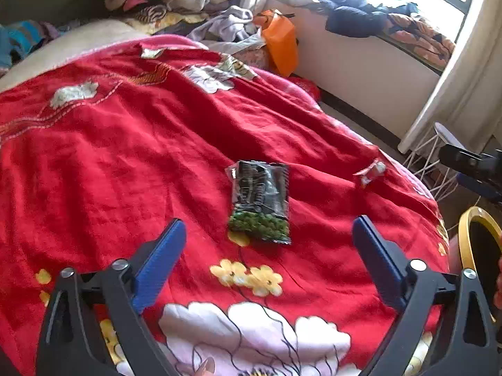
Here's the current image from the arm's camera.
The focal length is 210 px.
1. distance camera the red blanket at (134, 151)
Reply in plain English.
Close to 18.7 cm.
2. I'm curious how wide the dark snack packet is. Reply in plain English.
Just about 4.7 cm.
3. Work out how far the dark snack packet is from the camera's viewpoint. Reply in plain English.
Approximately 17.2 cm.
